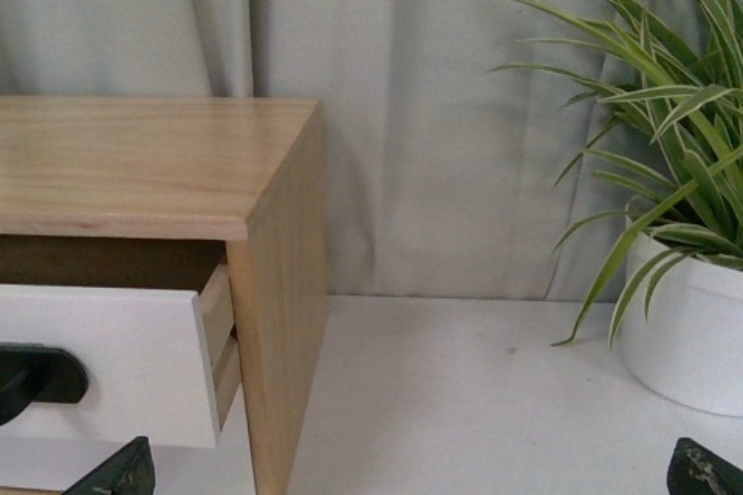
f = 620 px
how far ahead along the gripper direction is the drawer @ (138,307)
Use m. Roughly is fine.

About 0.14 metres.

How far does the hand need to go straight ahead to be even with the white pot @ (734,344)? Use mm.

About 302 millimetres.

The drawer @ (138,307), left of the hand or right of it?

Left.

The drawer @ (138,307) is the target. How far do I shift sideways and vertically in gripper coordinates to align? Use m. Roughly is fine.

0.09 metres left, 0.05 metres down.

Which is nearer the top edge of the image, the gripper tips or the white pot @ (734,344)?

The white pot @ (734,344).

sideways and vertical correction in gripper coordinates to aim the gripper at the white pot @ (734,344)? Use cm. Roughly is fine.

27 centimetres right, 17 centimetres down.

